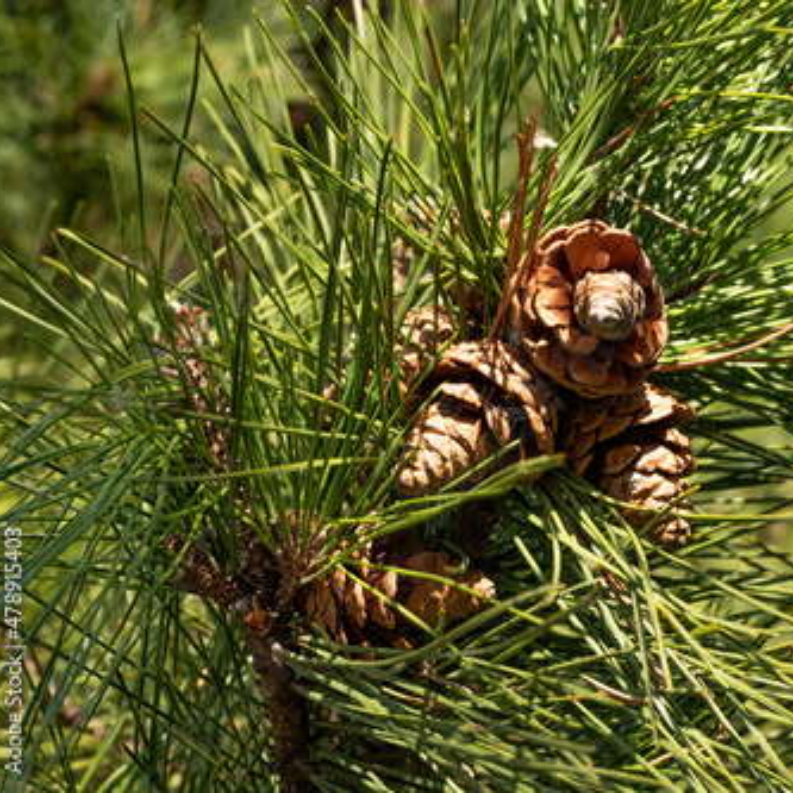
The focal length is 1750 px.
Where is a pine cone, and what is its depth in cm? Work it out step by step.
Pixel: (591, 310)
Opposite edges: (575, 225), (608, 394)
Size in pixels = √((608 − 575)² + (394 − 225)²) = 172 px
True size ≈ 5.2 cm
Distance from the camera = focal length × true size / size in pixels = 1750 × 5.2 / 172 = 52.9 cm
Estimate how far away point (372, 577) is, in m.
0.527
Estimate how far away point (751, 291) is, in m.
0.582
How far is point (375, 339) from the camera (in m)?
0.503
